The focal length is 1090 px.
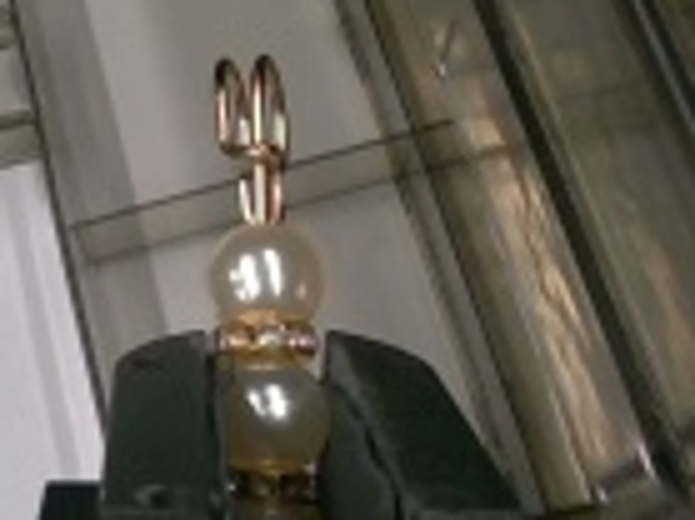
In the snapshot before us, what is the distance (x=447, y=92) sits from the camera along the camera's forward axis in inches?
9.10

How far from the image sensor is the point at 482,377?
21.1cm

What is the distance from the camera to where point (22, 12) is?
23.4 cm

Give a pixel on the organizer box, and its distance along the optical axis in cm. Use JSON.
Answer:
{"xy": [597, 117], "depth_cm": 14.0}

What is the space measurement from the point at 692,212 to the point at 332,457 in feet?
0.187

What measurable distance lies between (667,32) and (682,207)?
0.061ft

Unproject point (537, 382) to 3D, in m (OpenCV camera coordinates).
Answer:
(0.034, 0.023, 0.207)

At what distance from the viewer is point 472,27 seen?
0.554 feet

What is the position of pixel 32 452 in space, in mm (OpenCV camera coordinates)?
(-60, 37, 199)

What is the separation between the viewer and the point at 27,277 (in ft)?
0.698

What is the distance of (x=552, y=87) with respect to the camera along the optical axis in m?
0.150

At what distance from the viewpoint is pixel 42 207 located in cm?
21.9

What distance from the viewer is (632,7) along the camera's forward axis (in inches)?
5.01
